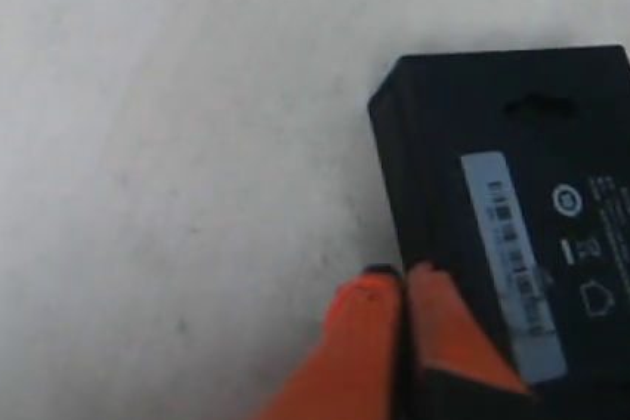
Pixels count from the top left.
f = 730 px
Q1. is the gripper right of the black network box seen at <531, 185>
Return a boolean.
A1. False

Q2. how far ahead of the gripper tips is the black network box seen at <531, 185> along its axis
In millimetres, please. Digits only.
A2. 19

